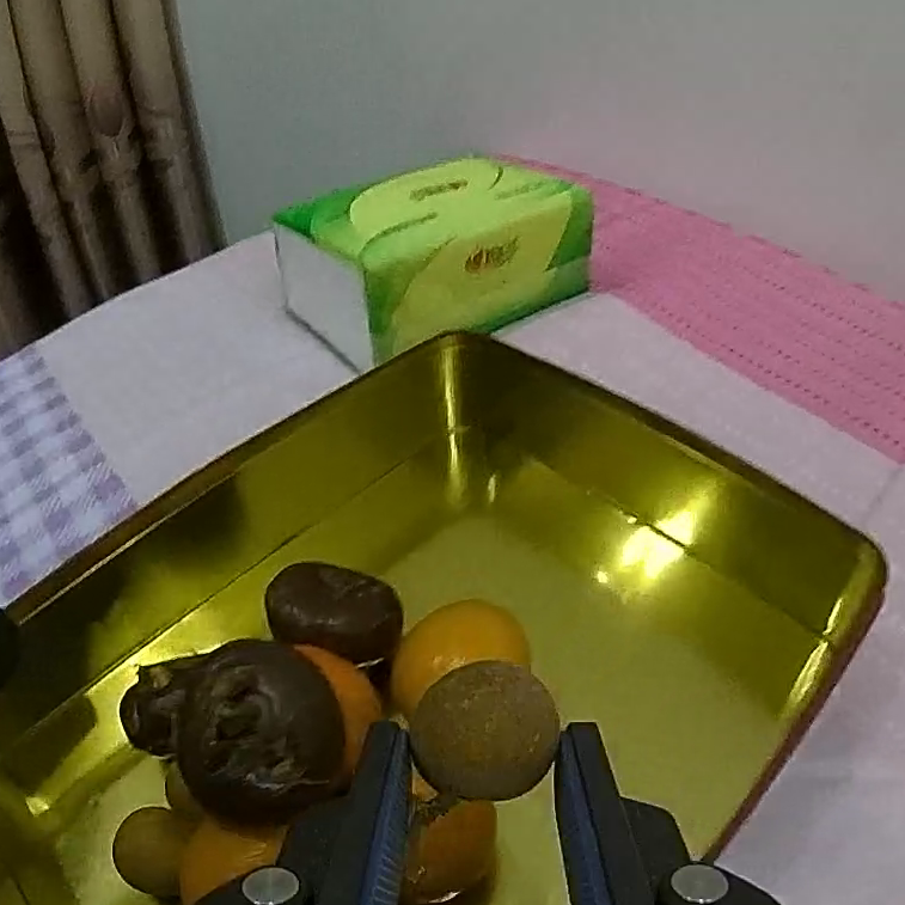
Tell me how wide the small rough olive-brown ball-shaped fruit located at 487,726 is. Tell me briefly.
=> Somewhere near 24 mm.
How do the gold tin tray and the small rough olive-brown ball-shaped fruit located at 487,726 compare, which is closer to the camera? Tell me briefly.
=> Going with the small rough olive-brown ball-shaped fruit.
